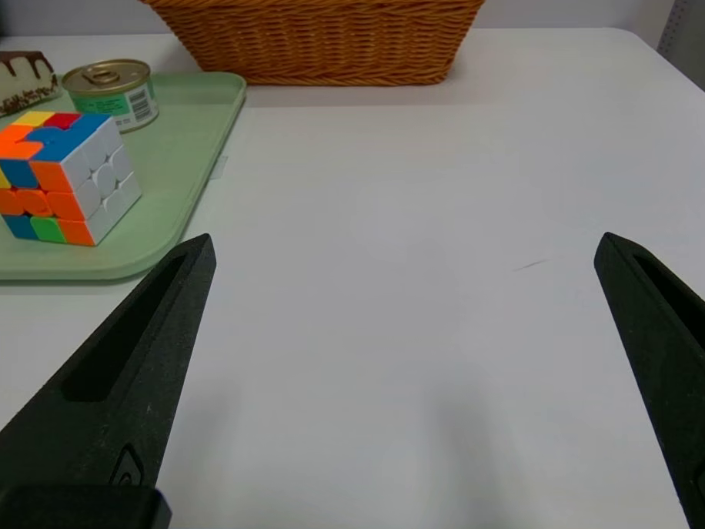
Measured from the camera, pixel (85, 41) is 554 mm away.
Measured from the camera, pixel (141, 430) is 77 mm away.
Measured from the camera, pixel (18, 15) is 585 mm away.
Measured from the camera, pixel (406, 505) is 176 mm away.
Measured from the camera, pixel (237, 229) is 297 mm away.
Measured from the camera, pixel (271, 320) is 243 mm away.
